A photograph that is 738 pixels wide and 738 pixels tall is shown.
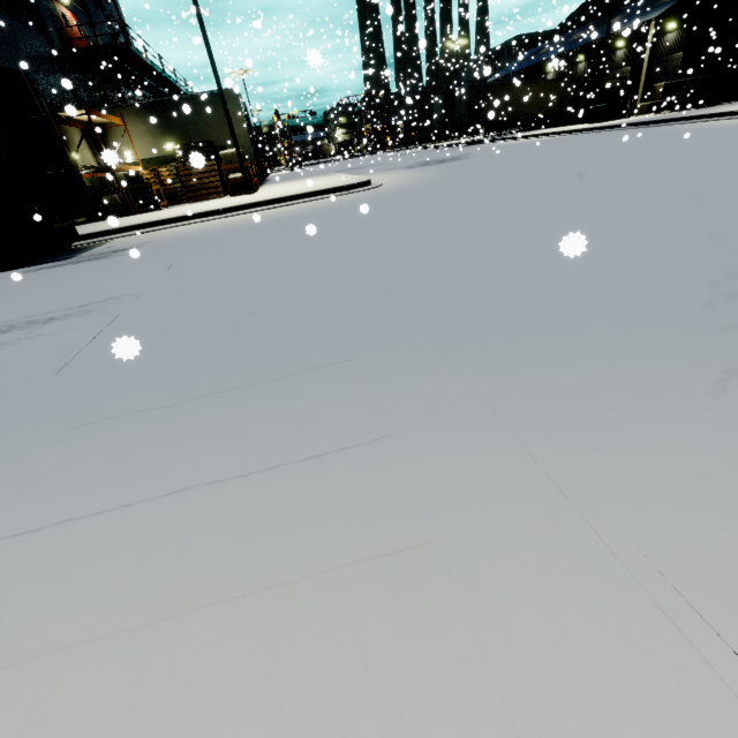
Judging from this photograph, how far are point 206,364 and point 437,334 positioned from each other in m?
1.73

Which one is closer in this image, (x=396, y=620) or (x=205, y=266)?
(x=396, y=620)

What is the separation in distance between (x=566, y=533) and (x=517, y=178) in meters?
10.2

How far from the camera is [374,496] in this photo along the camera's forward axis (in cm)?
151

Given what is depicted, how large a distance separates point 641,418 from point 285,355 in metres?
2.13

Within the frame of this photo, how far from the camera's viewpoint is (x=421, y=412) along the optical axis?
1902 mm

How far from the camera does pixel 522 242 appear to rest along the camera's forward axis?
168 inches

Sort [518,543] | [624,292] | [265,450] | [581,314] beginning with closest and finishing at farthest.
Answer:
1. [518,543]
2. [265,450]
3. [581,314]
4. [624,292]

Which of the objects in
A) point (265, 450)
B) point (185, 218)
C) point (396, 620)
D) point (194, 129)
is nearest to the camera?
point (396, 620)

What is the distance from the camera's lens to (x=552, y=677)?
0.93 m

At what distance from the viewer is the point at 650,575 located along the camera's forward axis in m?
1.10

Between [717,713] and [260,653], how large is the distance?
3.73ft

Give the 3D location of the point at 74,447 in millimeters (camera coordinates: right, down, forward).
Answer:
(-1678, 450, 2102)

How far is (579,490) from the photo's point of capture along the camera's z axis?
1.38m

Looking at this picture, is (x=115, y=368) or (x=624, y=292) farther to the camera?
(x=115, y=368)

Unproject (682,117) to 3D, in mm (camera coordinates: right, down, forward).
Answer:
(14423, -11608, 17000)

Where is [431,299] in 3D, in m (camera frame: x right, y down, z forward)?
(0.55, -0.61, 3.24)

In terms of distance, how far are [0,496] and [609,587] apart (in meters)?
2.66

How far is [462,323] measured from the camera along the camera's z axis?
274 cm

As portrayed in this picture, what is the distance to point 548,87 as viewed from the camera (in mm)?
32312

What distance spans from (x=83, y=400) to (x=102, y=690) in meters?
2.09

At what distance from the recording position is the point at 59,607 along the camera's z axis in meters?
1.29

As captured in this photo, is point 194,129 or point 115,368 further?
point 194,129
